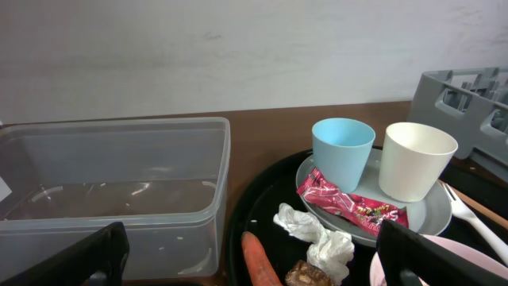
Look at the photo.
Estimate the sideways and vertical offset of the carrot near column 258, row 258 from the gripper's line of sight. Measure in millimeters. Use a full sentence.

Depth aside, aligning with the carrot near column 258, row 258 needs a move of 4 mm to the right and 137 mm down.

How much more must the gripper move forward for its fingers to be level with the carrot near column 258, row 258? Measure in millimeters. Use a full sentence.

Counting only the direction the gripper points, the carrot near column 258, row 258 is ahead of the jaw tips by 104 mm.

